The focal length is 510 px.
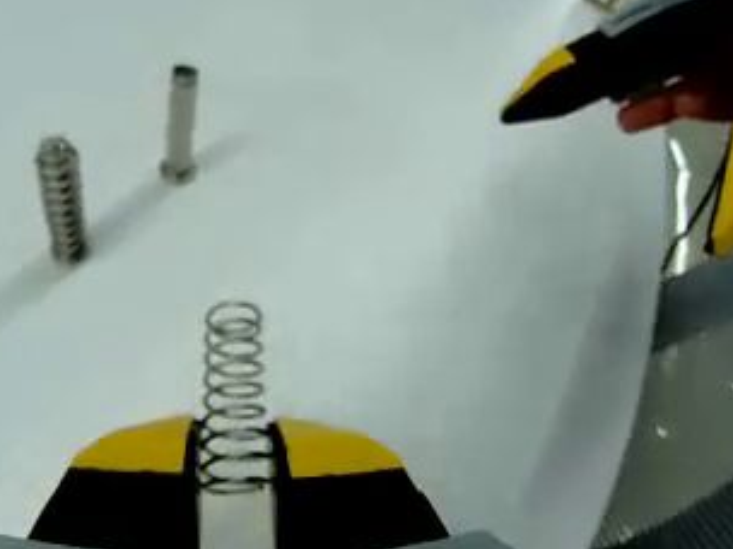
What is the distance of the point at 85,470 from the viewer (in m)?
0.077

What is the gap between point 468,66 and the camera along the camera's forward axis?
0.397 meters

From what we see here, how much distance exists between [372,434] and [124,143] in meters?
0.181

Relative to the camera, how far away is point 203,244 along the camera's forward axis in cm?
21.0

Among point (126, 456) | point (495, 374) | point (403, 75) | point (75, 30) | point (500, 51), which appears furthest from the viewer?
point (500, 51)

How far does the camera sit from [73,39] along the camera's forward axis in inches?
10.44

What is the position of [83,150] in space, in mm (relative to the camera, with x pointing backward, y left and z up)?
(-216, 137, 59)

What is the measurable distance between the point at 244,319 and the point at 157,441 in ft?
0.349

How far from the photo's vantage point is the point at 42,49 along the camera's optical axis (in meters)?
0.250

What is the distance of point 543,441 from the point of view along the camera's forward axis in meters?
0.208

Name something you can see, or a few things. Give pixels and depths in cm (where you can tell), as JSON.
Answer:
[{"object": "spring", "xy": [237, 357]}, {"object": "bare pin", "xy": [184, 124], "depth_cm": 20.1}]

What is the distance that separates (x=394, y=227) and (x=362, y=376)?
8.4 centimetres

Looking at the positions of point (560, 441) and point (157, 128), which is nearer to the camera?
point (560, 441)

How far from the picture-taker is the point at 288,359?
0.193 metres

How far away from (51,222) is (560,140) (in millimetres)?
347

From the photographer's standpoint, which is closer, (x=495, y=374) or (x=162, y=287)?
(x=162, y=287)

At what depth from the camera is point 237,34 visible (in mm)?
321

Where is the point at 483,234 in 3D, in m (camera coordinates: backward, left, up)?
(-0.272, -0.064, 0.019)
